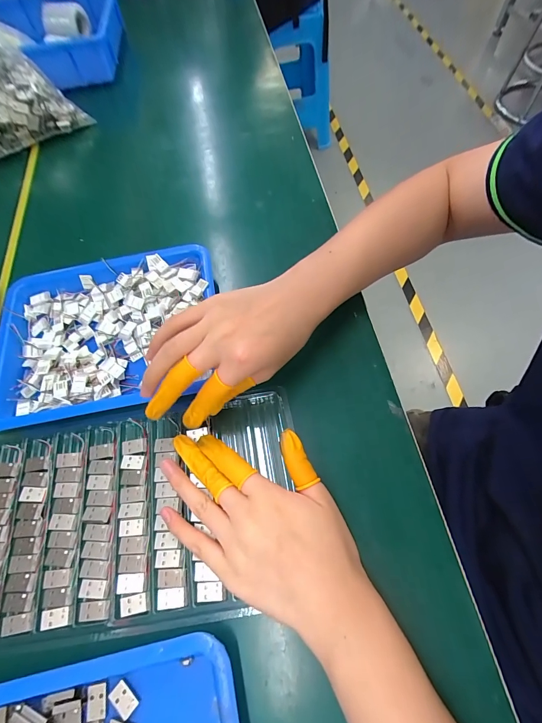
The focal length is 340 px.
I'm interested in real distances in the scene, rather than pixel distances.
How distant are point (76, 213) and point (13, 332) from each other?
239 millimetres

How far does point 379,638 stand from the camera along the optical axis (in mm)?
181

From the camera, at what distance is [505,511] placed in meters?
0.309

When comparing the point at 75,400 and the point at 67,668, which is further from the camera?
the point at 75,400

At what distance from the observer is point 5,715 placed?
0.190m

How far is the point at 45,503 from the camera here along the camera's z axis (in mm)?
261

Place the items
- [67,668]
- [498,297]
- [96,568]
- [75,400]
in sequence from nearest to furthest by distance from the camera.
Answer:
[67,668] → [96,568] → [75,400] → [498,297]

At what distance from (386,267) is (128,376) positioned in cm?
26.7

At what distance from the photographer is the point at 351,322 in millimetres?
335

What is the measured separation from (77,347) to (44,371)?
0.038 m

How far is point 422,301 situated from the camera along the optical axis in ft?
3.881

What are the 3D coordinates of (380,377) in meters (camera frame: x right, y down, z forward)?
(0.098, 0.016, 0.304)

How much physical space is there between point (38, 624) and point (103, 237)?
456 mm

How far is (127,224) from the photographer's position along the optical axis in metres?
0.477

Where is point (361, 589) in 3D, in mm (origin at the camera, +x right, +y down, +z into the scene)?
(54, 138, 196)

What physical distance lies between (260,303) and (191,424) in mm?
113

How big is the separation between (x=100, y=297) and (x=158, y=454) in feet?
0.601

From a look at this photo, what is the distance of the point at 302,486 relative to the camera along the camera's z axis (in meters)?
0.233

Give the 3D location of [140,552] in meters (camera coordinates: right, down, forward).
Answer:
(-0.098, 0.143, 0.239)

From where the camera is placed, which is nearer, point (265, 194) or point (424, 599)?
point (424, 599)

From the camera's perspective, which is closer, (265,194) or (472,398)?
(265,194)

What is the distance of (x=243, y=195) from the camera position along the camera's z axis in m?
0.422

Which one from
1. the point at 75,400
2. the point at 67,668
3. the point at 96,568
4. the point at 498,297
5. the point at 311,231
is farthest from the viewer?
the point at 498,297
